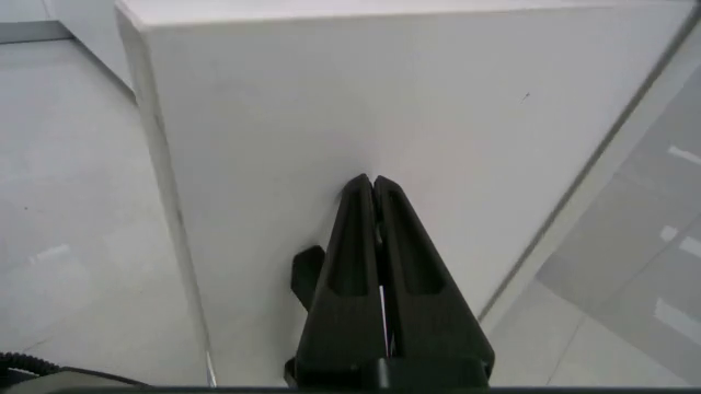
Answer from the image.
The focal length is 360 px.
**Question:** Tell me the distance from the viewpoint to the surface at (x=16, y=183). (Unit: millimeters) Roughly is fine.
**Answer:** 957

**Question:** At what distance from the camera does the surface at (x=604, y=270) appear, in millimeters? Roughly is fine.
**Answer:** 918

**Question:** From where the camera is, is the surface at (x=73, y=149) the more distant one compared to the surface at (x=94, y=243)?
**Answer:** Yes.

